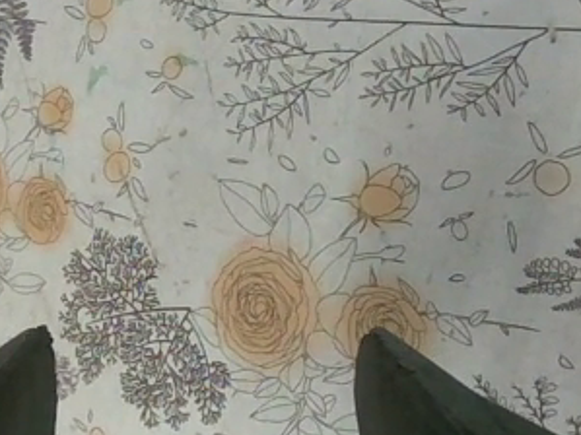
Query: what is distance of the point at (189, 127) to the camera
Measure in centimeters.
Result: The depth at the point at (189, 127) is 28.6 centimetres.
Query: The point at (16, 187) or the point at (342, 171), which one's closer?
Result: Of the point at (342, 171) and the point at (16, 187), the one in front from the camera's view is the point at (342, 171).
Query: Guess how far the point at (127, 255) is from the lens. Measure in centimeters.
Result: The camera is separated from the point at (127, 255) by 30.1 centimetres.
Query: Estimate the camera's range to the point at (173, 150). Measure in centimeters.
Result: The distance from the camera to the point at (173, 150) is 28.9 centimetres.
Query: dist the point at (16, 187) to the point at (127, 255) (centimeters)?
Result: The distance separating the point at (16, 187) and the point at (127, 255) is roughly 6.3 centimetres.
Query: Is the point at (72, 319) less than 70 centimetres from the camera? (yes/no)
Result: Yes.
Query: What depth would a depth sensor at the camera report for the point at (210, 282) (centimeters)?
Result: The camera sees the point at (210, 282) at a depth of 28.2 centimetres.
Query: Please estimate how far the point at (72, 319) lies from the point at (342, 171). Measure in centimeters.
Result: The real-world distance between the point at (72, 319) and the point at (342, 171) is approximately 12.6 centimetres.
